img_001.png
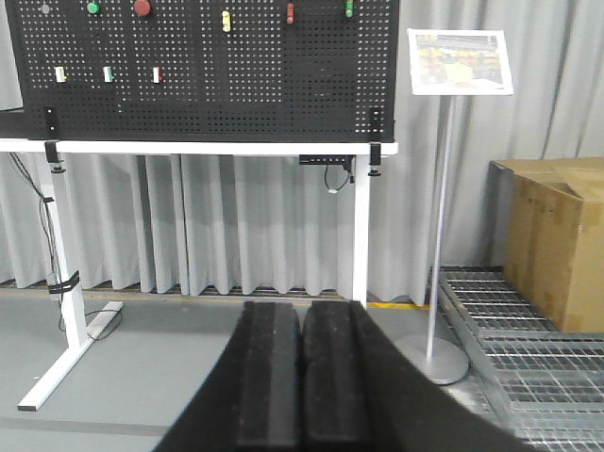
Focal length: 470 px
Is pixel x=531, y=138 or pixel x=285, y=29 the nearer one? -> pixel x=285, y=29
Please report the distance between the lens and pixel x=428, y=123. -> 1.89m
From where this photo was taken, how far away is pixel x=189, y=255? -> 2.11m
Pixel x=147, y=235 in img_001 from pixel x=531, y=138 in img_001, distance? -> 1.74m
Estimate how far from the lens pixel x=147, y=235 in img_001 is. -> 2.13m
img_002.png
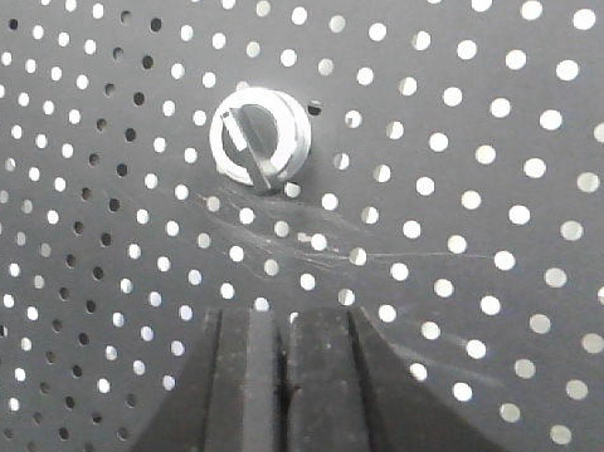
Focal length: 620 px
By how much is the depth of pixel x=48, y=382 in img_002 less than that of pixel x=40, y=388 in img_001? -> 1.27m
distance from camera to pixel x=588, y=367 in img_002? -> 0.20m
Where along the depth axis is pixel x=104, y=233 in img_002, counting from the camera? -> 0.26m
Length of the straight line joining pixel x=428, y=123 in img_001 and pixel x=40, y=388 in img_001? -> 1.70m
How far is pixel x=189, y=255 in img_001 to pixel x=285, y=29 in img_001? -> 1.23m
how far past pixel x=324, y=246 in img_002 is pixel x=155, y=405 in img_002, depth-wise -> 0.04m
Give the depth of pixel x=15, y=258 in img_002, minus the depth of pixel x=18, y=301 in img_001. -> -1.87m
